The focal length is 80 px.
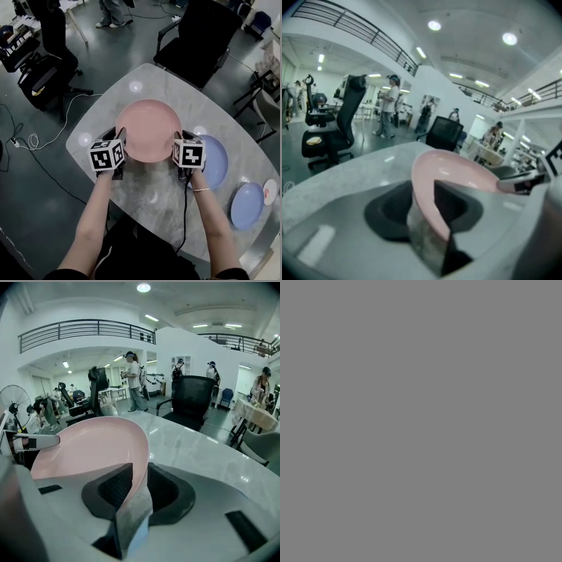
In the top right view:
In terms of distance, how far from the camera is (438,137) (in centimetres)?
122.2

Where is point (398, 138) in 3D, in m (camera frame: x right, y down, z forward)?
(-0.671, -0.039, 2.313)

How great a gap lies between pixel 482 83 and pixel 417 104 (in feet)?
19.705

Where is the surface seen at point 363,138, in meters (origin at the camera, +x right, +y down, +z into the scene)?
(-1.292, -0.042, 1.597)

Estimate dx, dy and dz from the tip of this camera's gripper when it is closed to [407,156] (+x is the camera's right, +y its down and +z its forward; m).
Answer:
(-0.068, 0.016, 0.223)

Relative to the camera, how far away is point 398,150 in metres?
0.359

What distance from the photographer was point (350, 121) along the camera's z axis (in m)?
0.634

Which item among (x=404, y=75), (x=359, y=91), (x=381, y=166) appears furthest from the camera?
(x=404, y=75)

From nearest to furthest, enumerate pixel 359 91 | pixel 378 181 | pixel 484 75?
pixel 378 181
pixel 359 91
pixel 484 75

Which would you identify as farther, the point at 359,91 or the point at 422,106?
the point at 422,106

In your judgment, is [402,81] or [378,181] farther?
[402,81]

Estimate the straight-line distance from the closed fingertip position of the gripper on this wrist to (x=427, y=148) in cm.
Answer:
37.3

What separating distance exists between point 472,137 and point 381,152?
18.306ft

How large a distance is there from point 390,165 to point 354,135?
2046 millimetres

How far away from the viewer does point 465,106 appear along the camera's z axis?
330.1cm

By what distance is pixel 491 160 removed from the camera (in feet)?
4.382

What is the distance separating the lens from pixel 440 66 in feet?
17.108

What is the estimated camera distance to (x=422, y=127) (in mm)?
2951

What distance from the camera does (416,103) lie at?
12.968 feet

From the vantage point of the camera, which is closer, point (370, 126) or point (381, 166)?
point (381, 166)

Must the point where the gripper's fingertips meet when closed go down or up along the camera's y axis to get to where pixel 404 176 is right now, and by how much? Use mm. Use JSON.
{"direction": "down", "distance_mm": 57}

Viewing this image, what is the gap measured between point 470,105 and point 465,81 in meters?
4.669

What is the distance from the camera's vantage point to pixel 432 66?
4576 millimetres

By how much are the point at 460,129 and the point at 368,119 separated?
3528 mm

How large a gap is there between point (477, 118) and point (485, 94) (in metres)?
1.629

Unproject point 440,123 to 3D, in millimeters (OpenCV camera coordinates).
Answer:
(289, -264, 1258)

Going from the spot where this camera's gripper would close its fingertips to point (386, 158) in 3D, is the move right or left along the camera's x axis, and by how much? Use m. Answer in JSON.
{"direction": "left", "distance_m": 0.136}
